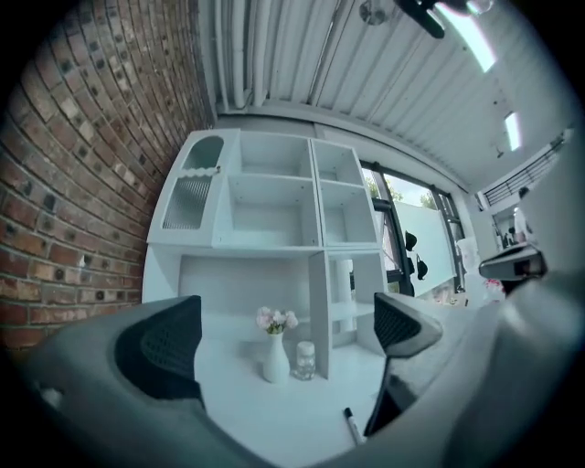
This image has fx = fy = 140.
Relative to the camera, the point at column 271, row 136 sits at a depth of 68 cm.
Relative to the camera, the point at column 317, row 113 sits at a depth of 120 cm.
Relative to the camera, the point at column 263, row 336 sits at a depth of 63 cm.
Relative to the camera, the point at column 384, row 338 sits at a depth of 8 cm.
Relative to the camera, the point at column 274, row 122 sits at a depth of 122 cm.
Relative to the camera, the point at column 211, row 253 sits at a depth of 57 cm.
